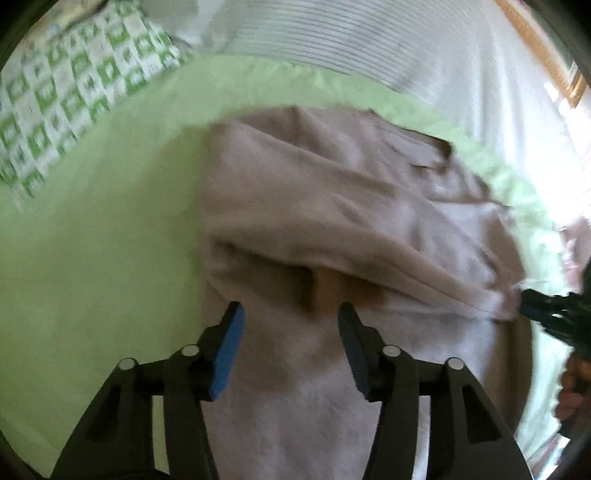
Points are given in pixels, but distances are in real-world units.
Give me the direct distance from the spot at pixel (161, 92) to the spot at pixel (137, 195). No need to be exact.
Answer:
~19 cm
If you measured straight from the spot at pixel (182, 193) to the spot at pixel (321, 181) with a ruler, what would you get? No need to be exact.
Answer:
~13 cm
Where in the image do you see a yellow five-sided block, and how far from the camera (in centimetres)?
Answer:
The camera can't see the yellow five-sided block from here.
Say the depth of the pale pink sweater near (332, 207). No need to be exact.
Answer:
~18 cm
